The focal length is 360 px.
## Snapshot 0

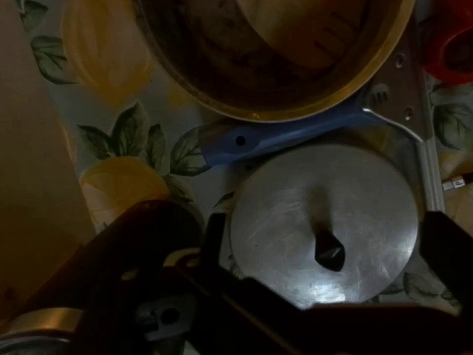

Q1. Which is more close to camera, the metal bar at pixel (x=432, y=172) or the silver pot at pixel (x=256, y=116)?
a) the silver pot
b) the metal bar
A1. a

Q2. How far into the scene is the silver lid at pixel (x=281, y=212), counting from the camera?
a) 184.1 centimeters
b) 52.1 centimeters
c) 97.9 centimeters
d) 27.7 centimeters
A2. d

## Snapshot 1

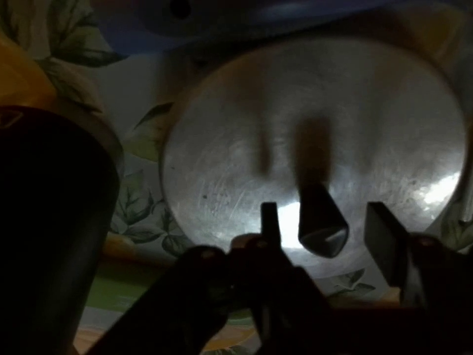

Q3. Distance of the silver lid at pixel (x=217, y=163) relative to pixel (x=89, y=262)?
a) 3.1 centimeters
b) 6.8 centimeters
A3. b

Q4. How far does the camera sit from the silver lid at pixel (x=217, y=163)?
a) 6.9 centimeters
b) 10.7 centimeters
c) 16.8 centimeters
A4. c

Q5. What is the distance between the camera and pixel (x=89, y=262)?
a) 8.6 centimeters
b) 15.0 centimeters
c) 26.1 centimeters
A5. b

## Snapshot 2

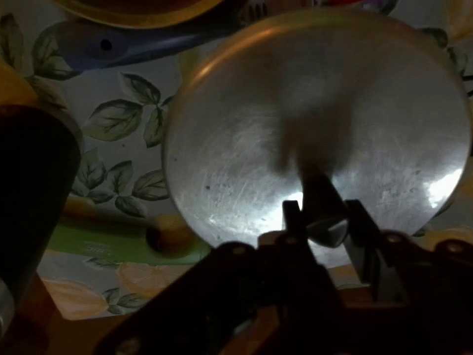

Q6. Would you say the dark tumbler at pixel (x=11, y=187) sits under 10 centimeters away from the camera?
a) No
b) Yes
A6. a

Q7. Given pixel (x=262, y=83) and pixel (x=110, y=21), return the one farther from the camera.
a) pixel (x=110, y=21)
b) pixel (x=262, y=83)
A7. a

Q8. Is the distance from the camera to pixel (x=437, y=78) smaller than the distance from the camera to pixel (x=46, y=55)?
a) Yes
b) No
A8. a

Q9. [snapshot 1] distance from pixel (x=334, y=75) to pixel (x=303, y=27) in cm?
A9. 2.3 centimeters

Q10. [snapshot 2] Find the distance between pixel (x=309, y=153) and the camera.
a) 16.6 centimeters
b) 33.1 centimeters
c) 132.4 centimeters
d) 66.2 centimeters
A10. a

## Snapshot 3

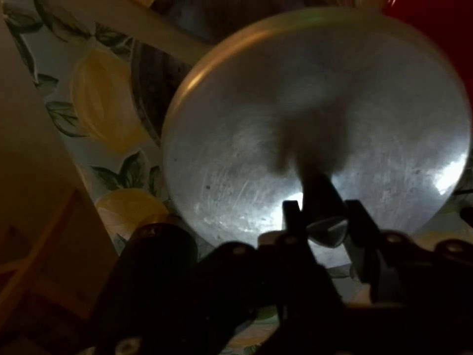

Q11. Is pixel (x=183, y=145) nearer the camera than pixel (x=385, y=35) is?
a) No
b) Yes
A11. a

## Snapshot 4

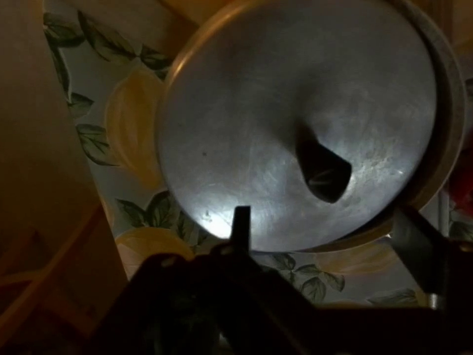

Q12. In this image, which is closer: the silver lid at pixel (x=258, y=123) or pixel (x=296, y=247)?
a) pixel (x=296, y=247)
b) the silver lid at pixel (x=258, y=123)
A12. b

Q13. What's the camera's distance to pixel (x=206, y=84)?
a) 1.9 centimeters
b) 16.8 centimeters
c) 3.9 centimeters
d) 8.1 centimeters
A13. b

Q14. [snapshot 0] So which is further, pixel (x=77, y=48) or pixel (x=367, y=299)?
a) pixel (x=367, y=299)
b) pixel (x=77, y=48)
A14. a

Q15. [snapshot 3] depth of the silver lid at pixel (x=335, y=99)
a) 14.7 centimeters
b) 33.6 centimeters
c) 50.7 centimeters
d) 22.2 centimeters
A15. a

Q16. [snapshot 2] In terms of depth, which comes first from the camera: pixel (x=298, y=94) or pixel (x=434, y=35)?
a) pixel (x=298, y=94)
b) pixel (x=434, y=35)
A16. a

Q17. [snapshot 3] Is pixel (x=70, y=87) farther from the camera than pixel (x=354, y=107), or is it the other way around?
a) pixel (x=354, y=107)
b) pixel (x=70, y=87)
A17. b

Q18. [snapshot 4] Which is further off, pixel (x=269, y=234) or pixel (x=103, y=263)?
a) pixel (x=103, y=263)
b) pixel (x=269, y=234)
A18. a

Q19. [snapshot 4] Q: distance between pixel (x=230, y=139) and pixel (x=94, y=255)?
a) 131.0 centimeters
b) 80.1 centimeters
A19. a

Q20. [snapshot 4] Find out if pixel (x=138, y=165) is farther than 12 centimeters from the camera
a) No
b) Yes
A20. b

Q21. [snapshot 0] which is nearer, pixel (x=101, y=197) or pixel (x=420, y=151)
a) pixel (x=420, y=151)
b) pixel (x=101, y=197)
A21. a

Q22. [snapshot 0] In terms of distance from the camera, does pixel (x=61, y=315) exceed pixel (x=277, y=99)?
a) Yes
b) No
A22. b

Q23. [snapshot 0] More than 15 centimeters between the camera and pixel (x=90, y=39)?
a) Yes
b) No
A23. a

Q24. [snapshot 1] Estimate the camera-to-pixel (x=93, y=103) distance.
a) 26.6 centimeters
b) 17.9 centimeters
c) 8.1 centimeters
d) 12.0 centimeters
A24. b

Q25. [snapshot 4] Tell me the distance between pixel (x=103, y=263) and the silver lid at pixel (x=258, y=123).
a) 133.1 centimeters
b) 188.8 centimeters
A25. a

